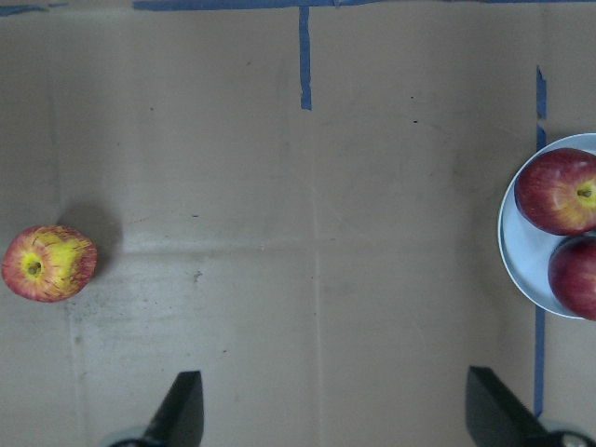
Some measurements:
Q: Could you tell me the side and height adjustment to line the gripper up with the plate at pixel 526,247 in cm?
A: 21.3 cm to the right, 0.7 cm up.
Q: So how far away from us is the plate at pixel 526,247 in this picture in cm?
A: 43.4 cm.
